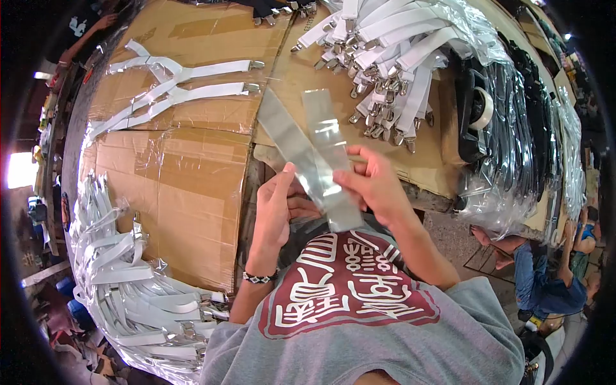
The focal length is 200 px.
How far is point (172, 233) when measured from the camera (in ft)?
1.113

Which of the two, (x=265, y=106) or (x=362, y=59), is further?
(x=265, y=106)

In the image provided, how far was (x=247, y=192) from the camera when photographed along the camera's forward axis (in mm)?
357

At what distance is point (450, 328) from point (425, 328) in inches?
1.62

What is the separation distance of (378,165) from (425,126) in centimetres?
18.4

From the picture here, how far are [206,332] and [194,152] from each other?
0.385 metres

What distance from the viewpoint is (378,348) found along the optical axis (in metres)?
0.160

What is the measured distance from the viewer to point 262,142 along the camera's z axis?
13.11 inches

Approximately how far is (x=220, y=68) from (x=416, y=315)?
54.4 centimetres

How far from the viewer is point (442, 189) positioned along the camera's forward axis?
35.3 cm

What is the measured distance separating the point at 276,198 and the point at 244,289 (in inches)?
6.64

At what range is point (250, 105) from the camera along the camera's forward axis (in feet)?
1.034

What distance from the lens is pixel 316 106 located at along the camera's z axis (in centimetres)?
32.5

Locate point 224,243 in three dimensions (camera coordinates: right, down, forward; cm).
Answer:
(-16.9, 8.7, 34.1)

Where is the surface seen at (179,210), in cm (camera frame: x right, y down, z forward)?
(-27.3, 2.6, 33.5)

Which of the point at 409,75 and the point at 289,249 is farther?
the point at 289,249

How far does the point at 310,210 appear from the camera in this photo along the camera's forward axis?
345mm

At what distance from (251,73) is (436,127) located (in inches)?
15.53

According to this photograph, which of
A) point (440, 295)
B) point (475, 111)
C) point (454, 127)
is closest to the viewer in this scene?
point (440, 295)

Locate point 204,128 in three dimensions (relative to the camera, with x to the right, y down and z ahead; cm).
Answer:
(-20.9, -13.3, 32.0)

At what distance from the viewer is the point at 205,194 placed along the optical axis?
33.3 cm

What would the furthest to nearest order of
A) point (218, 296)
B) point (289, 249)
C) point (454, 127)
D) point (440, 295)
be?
point (289, 249)
point (218, 296)
point (454, 127)
point (440, 295)

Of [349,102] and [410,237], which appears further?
[349,102]
